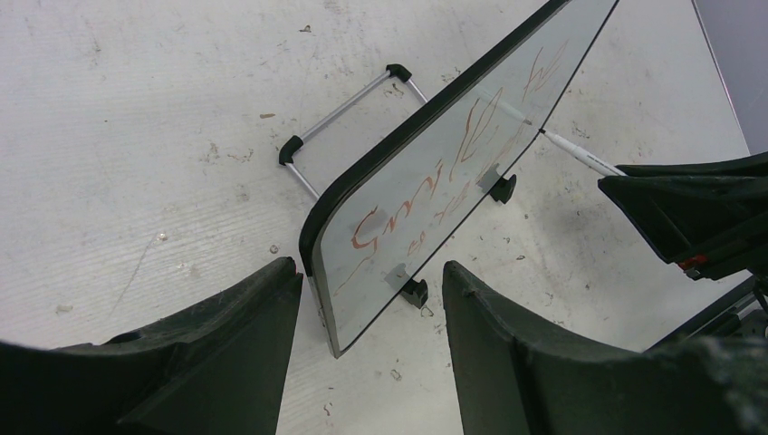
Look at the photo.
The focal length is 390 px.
To withdraw sideways from the marker at column 606, row 169, should the gripper move to the left or to the right? Answer in JSON.
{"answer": "left"}

From the camera's view, to reach the marker at column 606, row 169, which way must the whiteboard at column 390, row 210 travel horizontally? Answer in JSON.
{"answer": "right"}

Does moving the whiteboard at column 390, row 210 to where the marker at column 606, row 169 is mean moving it farther from the camera or closer to the camera? Answer in JSON.
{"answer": "farther"}

